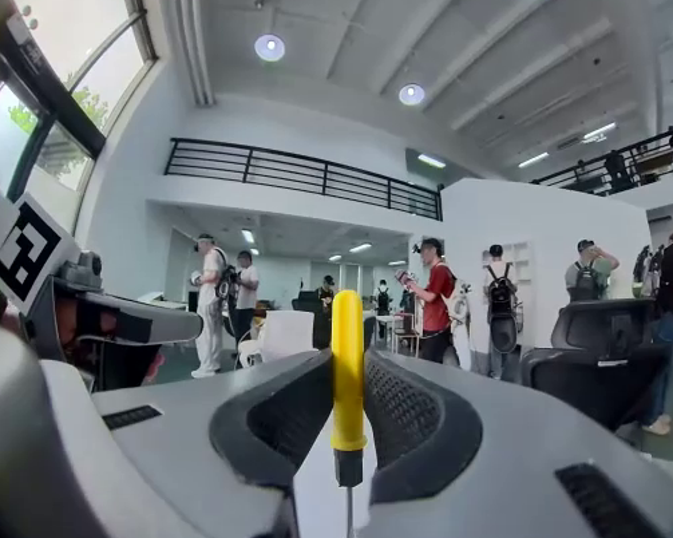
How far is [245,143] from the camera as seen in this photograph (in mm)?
3290

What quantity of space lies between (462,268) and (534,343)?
6.220 feet

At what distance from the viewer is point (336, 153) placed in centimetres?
378.0

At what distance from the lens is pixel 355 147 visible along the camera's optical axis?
3902 millimetres

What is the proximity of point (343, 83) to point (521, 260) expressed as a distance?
5.337 meters

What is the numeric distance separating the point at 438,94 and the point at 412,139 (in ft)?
4.670

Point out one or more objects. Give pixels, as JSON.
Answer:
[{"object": "handle", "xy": [347, 366]}]

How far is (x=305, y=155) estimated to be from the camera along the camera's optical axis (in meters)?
3.557

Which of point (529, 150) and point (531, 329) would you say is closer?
point (531, 329)

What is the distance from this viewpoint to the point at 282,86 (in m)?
3.402

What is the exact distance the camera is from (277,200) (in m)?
3.246

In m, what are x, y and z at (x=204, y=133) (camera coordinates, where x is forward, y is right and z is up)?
(3.073, -2.610, 2.550)

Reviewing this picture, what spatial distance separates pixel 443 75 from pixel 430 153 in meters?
1.983

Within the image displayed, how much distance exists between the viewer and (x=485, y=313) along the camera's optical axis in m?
2.963

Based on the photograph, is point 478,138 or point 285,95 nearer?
point 285,95

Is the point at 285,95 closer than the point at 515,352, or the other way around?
the point at 515,352

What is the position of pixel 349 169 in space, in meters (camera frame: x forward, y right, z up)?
(3.768, 0.249, 1.998)

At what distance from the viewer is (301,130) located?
3570 mm
